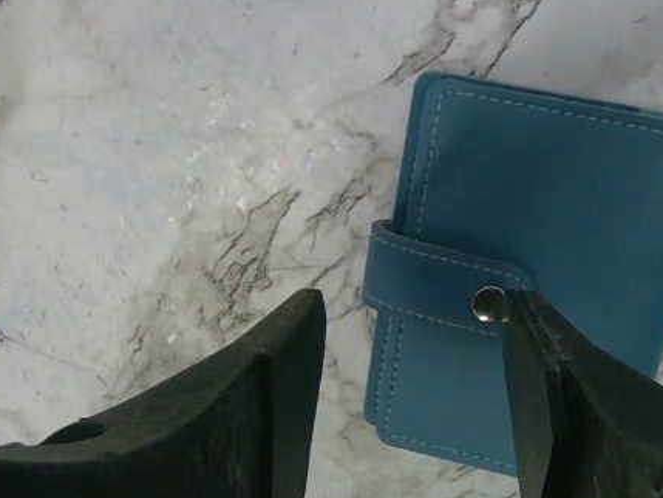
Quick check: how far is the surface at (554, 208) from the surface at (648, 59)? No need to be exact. 0.05 m.
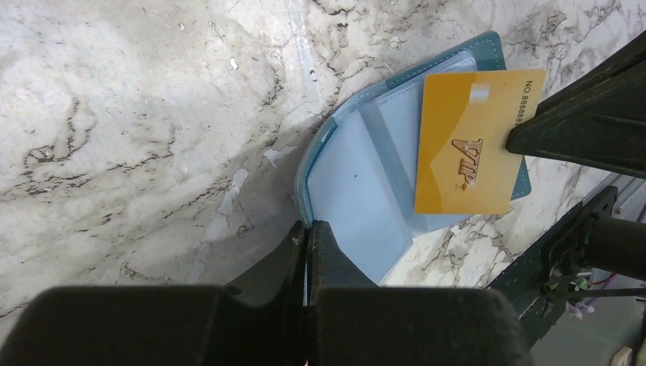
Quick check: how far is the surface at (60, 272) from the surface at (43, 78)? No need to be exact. 0.07 m.
